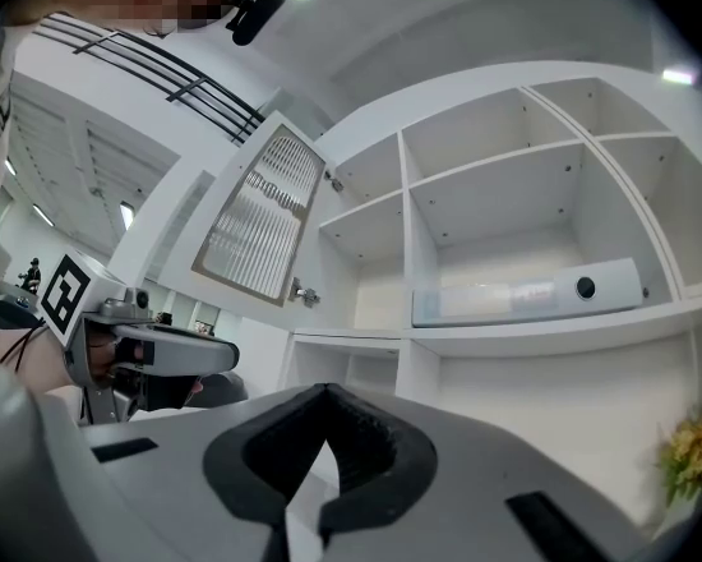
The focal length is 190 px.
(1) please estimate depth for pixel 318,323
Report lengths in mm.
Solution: 502 mm
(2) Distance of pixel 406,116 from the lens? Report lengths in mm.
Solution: 1069 mm
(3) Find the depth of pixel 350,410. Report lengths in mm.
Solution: 81 mm
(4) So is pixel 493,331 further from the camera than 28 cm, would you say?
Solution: no
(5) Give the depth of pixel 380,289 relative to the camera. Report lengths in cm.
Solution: 62.7 cm
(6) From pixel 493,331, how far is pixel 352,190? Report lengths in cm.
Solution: 72.4 cm
